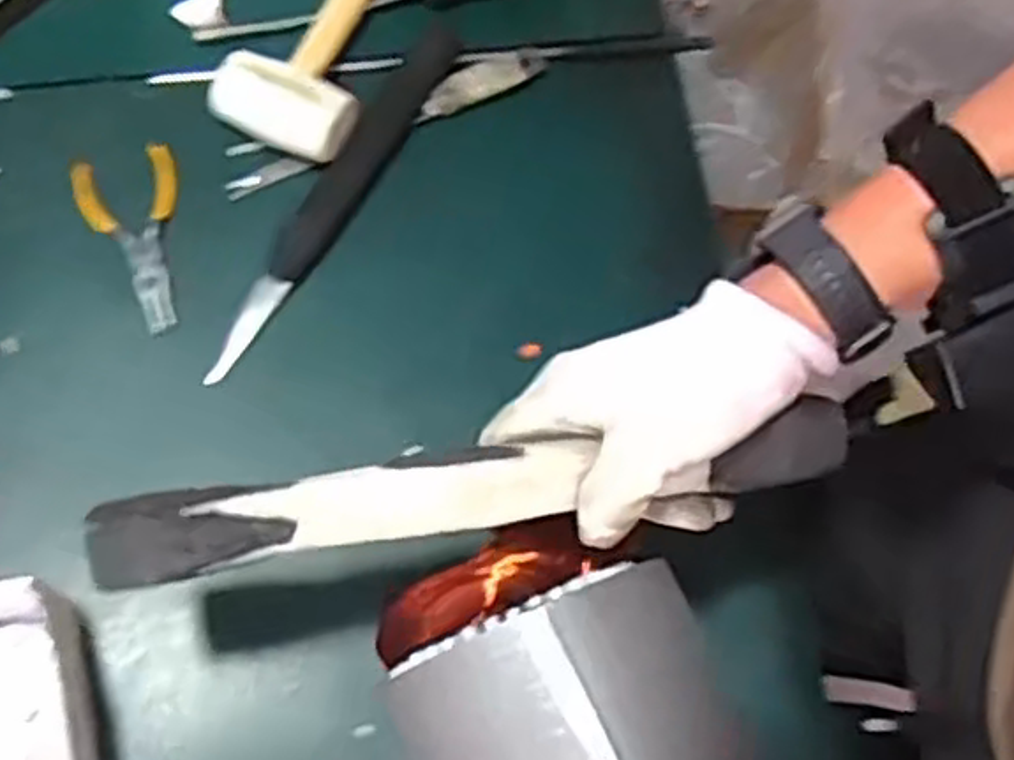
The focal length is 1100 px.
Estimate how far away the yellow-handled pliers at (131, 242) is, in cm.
66.8
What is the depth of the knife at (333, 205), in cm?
67.4
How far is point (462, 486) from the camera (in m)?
0.449
